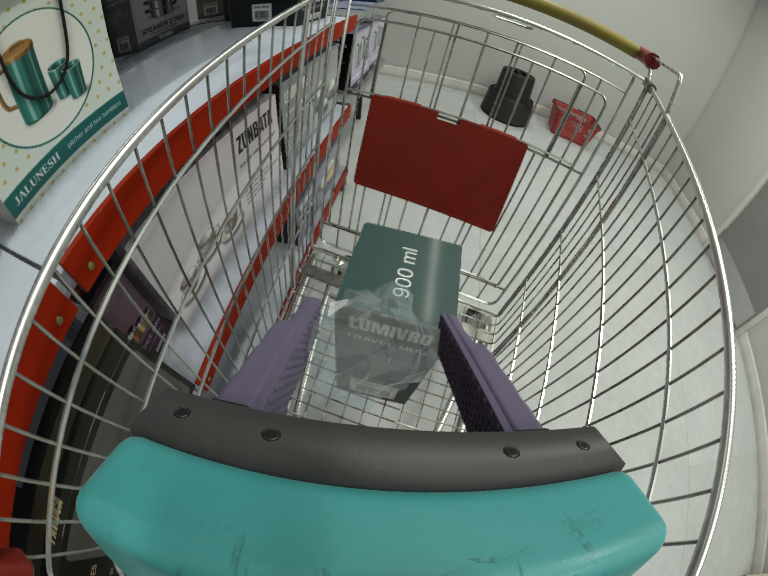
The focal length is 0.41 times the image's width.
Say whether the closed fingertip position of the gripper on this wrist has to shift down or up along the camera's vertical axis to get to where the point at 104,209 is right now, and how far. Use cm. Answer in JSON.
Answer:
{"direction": "up", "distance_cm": 10.1}

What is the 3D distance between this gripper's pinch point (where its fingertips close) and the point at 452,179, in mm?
369

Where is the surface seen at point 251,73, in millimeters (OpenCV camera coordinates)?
(-214, -346, 401)

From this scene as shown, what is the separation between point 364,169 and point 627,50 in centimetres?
54.2

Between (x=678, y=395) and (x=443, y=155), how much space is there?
1.618 m

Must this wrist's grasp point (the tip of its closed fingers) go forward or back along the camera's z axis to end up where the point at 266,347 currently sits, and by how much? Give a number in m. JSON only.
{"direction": "back", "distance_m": 0.081}

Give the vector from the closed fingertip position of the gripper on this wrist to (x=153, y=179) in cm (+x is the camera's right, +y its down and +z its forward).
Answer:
(-26.3, -14.8, 7.8)

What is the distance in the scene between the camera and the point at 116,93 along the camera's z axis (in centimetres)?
30.6

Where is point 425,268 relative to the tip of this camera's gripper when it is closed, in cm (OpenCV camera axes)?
(4.6, -4.3, 12.3)

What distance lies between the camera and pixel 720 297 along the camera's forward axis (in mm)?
134

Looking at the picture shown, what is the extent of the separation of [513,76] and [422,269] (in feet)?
7.568

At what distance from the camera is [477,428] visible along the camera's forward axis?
0.372 feet

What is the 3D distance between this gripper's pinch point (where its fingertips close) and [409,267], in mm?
132

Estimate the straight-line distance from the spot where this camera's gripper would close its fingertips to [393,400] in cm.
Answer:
32.8

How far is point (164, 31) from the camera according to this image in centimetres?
65.6

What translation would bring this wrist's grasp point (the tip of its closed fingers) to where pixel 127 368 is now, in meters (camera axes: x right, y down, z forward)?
(-0.324, 0.080, 0.097)

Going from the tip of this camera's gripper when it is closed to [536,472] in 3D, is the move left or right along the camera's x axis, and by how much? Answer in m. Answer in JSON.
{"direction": "right", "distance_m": 0.039}

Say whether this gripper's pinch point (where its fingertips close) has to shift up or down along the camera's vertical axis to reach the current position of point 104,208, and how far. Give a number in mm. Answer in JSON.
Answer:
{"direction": "up", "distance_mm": 102}

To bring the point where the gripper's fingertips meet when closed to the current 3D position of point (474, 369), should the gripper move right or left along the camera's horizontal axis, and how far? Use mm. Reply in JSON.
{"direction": "right", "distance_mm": 43}

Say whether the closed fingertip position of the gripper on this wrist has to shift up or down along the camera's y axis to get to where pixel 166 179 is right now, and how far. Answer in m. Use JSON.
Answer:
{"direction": "up", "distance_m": 0.155}
